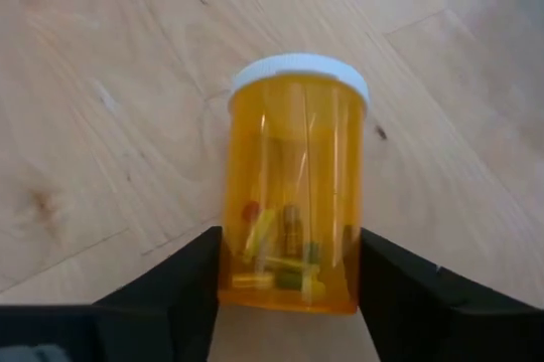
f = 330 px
Input: What is the distance between the camera and the orange medicine bottle in cm?
Output: 8.5
Input: From end to end, how long is the orange medicine bottle in cm?
Output: 6.7
Input: How wide should I open the fingers to get around the orange medicine bottle in cm?
Output: 3.9
